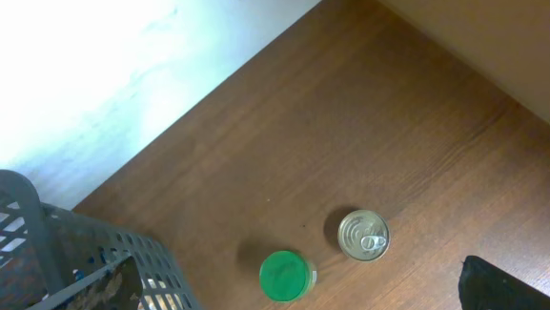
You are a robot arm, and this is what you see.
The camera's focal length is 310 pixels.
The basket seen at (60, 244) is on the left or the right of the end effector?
Pretty sure it's left.
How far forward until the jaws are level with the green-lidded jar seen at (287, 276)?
Approximately 23.9 cm.
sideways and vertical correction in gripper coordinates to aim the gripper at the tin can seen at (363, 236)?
In gripper coordinates, pointing the fingers straight at the tin can seen at (363, 236) calls for a shift of 8.9 cm to the right and 22.2 cm down.
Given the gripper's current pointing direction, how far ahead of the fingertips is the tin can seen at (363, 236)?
29.8 cm from the fingertips.
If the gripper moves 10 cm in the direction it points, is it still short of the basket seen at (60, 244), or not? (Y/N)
Y
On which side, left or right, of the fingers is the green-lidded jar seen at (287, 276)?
The green-lidded jar seen at (287, 276)? left.
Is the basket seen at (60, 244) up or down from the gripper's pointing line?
For pointing at the basket seen at (60, 244), the required vertical shift in the gripper frame is down.
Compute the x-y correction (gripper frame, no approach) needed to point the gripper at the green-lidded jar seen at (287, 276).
It's 2.2 cm to the left and 24.2 cm down.
